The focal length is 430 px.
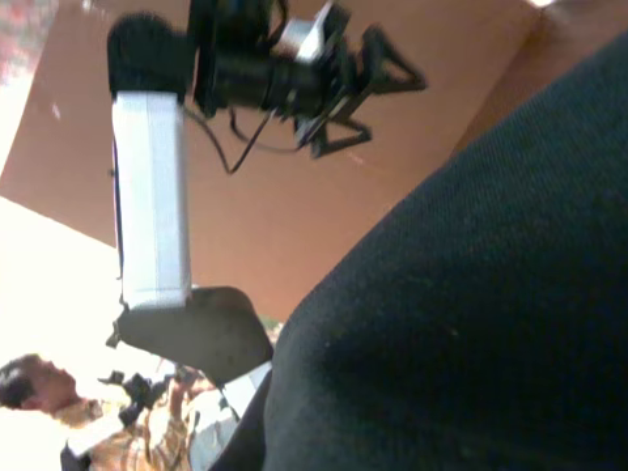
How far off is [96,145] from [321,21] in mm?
554

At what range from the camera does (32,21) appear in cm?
204.9

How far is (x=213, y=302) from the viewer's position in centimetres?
37.5

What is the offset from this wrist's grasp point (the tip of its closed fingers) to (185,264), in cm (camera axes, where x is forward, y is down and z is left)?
(27.1, -0.9, 10.8)

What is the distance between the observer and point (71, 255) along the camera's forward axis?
2.408 metres

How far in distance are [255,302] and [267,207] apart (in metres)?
0.225

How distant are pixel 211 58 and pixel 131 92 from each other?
71 millimetres

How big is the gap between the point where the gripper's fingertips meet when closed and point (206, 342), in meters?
0.291

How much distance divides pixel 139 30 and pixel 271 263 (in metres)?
0.651

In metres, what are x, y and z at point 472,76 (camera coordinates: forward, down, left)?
(0.844, -0.313, -0.312)

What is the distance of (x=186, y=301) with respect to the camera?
366 millimetres

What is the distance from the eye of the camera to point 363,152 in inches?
34.50

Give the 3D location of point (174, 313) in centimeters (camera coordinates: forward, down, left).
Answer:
(35.6, 6.6, 11.9)

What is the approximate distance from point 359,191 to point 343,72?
0.540m

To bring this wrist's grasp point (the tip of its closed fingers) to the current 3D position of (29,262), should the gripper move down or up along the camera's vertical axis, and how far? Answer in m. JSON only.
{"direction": "down", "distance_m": 0.122}

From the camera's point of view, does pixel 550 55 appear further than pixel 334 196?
No

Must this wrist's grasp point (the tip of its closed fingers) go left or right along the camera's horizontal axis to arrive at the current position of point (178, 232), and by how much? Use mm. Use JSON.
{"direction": "left", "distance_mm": 112}

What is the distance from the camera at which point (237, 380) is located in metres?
0.381

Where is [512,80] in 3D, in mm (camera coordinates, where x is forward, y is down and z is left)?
(799, -288, -368)

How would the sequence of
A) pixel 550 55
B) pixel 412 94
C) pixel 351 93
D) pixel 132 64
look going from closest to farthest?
pixel 132 64, pixel 351 93, pixel 550 55, pixel 412 94

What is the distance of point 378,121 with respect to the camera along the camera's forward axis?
856mm

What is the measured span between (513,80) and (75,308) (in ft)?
8.525

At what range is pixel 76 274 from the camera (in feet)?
8.010

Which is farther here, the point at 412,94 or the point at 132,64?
the point at 412,94

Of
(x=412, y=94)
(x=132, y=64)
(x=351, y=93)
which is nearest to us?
(x=132, y=64)

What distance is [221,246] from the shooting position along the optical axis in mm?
909

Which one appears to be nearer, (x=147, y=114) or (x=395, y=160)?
(x=147, y=114)
